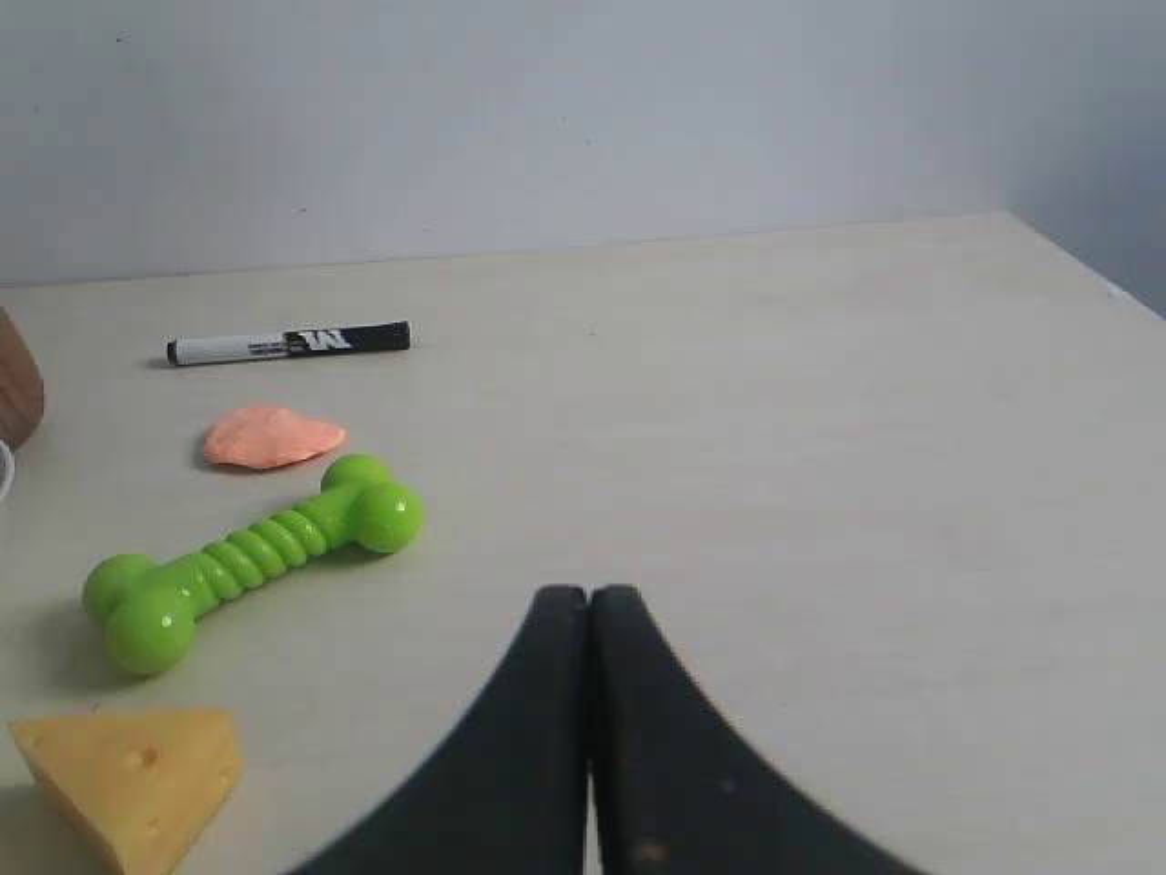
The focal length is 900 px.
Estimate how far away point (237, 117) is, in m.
0.622
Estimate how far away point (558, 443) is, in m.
0.474
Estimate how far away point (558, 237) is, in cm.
69.8
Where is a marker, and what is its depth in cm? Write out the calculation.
Pixel: (361, 338)
Opposite edges: (166, 354), (409, 335)
Apparent span = sqrt((409 - 166)^2 + (354 - 335)^2) = 244 px
Real span: about 14.7 cm
Distance from the camera = focal length * real span / apparent span = 900 * 14.7 / 244 = 54.2 cm
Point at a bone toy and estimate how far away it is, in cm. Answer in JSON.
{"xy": [148, 602], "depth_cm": 34.6}
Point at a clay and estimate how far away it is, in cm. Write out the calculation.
Pixel: (261, 436)
Opposite edges: (206, 436), (345, 436)
Apparent span = 345 - 206 = 139 px
Real span: about 7.1 cm
Distance from the camera = focal length * real span / apparent span = 900 * 7.1 / 139 = 46.0 cm
